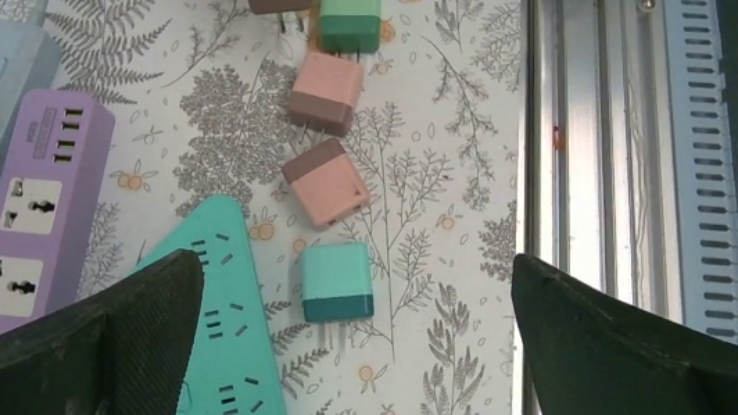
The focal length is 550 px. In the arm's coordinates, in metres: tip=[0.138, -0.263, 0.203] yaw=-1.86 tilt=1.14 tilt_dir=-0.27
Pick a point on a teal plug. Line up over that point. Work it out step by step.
Teal plug: at (337, 288)
Spot straight below the gripper: (371, 306)
Error right in the image: about -0.019 m
Error up in the image: about 0.011 m
Image right, in the arm's axes = (cos(yaw), sin(yaw)) = (cos(-1.86), sin(-1.86)) = (-0.285, -0.958)
Image up, in the arm's axes = (-sin(yaw), cos(yaw)) = (0.958, -0.285)
Move = error right * image right + error up * image up = -0.019 * (-0.285, -0.958) + 0.011 * (0.958, -0.285) = (0.016, 0.015) m
Target = tip + move = (0.138, -0.263) + (0.016, 0.015) = (0.154, -0.248) m
Length of the move = sqrt(0.016^2 + 0.015^2) = 0.022 m
Lined up before the move (within 0.02 m)? 0.022 >= 0.02, so no
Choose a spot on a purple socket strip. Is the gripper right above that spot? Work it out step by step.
Purple socket strip: at (29, 267)
Spot straight below the gripper: (371, 306)
Error right in the image: about -0.204 m
Error up in the image: about 0.022 m
Image right, in the arm's axes = (cos(yaw), sin(yaw)) = (cos(-1.86), sin(-1.86)) = (-0.285, -0.958)
Image up, in the arm's axes = (-sin(yaw), cos(yaw)) = (0.958, -0.285)
Move = error right * image right + error up * image up = -0.204 * (-0.285, -0.958) + 0.022 * (0.958, -0.285) = (0.079, 0.189) m
Target = tip + move = (0.138, -0.263) + (0.079, 0.189) = (0.217, -0.074) m
Length of the move = sqrt(0.079^2 + 0.189^2) = 0.205 m
Lined up (within 0.02 m)? 0.205 >= 0.02, so no
